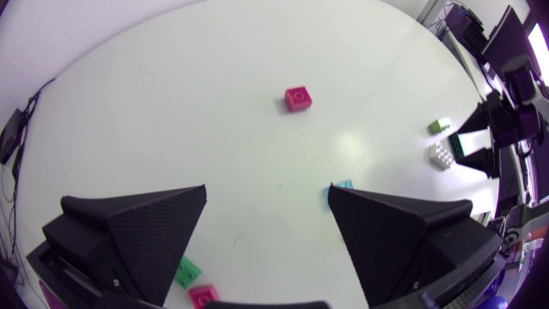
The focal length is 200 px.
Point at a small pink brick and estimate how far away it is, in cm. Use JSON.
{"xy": [296, 95], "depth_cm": 28.6}
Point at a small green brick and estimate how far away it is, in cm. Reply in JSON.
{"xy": [187, 273], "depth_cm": 17.7}
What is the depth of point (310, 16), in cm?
41.0
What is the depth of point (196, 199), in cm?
9.9
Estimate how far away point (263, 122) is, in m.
0.283
